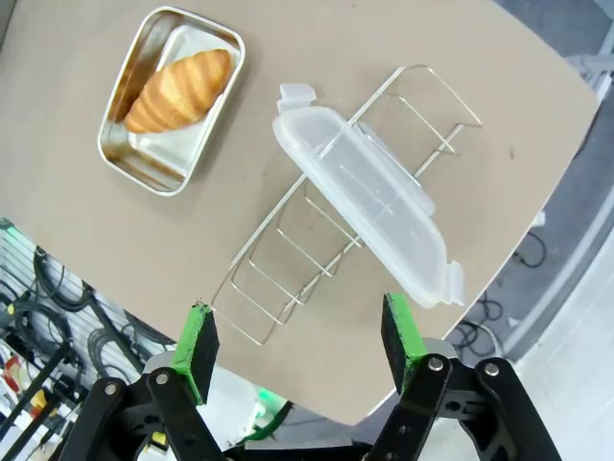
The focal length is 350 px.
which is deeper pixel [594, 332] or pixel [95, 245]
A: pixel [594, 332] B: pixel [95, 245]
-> A: pixel [594, 332]
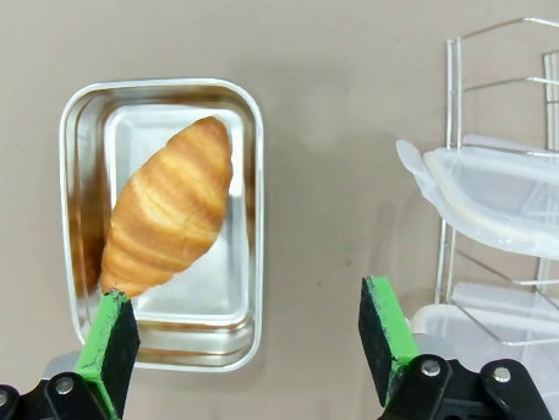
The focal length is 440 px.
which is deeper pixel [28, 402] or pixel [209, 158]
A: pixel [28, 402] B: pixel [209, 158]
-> B: pixel [209, 158]
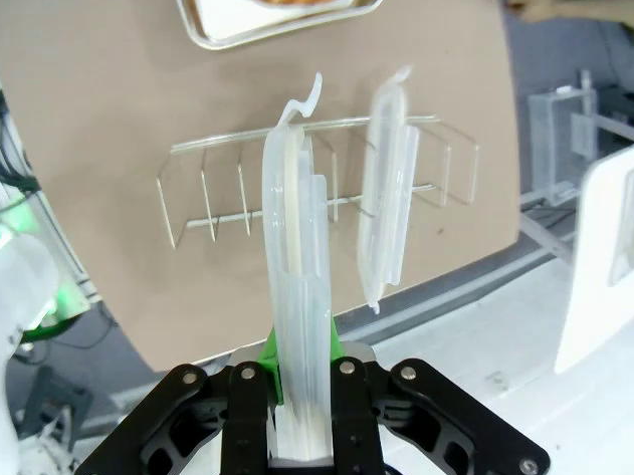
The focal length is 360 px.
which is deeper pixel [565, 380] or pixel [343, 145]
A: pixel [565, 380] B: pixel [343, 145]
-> A: pixel [565, 380]
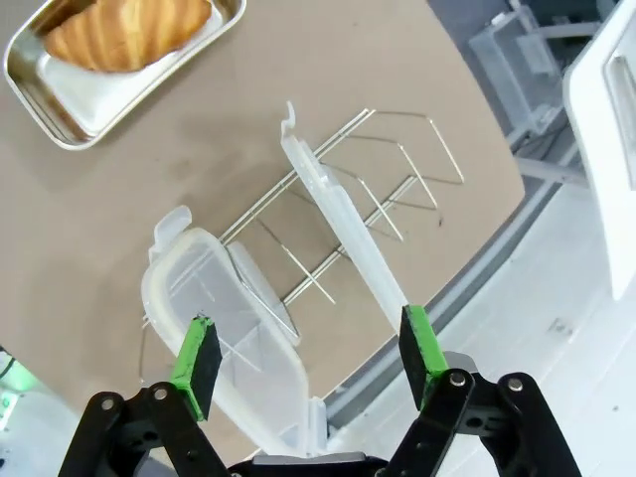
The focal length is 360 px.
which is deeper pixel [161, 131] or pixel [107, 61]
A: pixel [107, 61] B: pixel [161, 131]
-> B: pixel [161, 131]
